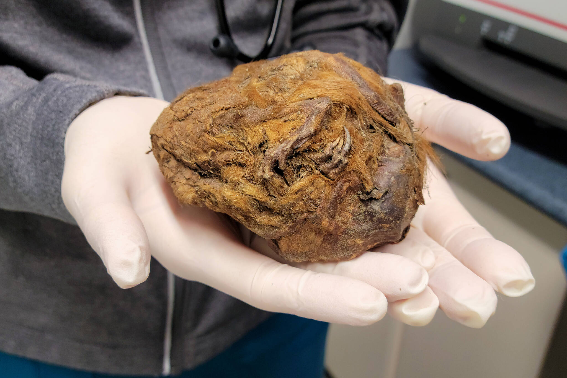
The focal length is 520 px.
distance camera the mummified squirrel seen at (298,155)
The range from the camera to the mummified squirrel seen at (298,155) is 0.236 m.

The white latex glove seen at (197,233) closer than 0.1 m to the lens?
no

